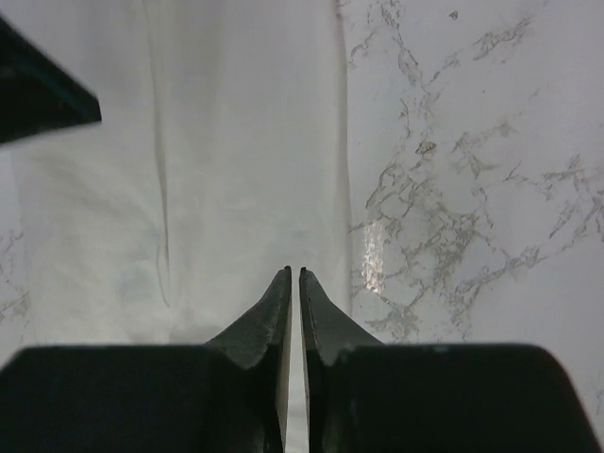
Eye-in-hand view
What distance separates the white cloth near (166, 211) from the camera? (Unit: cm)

24.5 cm

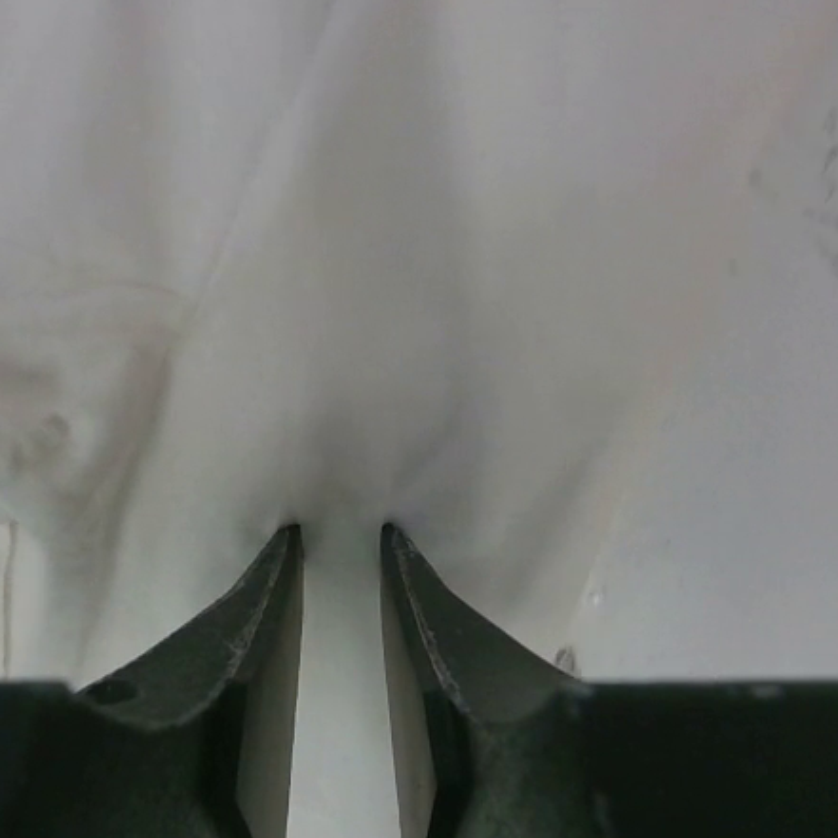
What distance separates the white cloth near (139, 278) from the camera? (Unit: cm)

13.7 cm

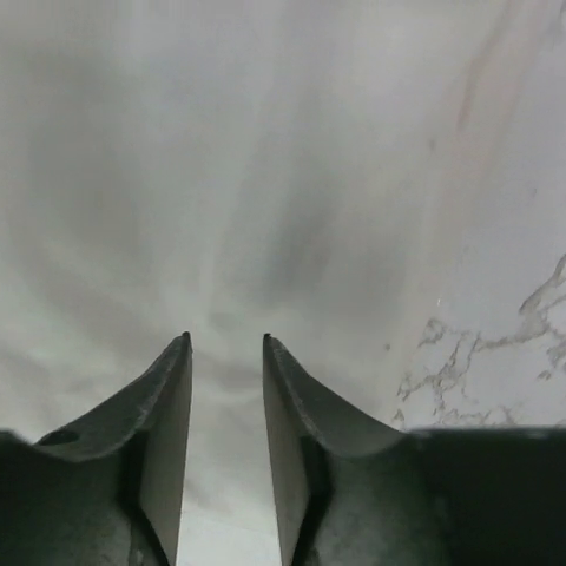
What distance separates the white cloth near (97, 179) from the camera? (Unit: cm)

16.8 cm

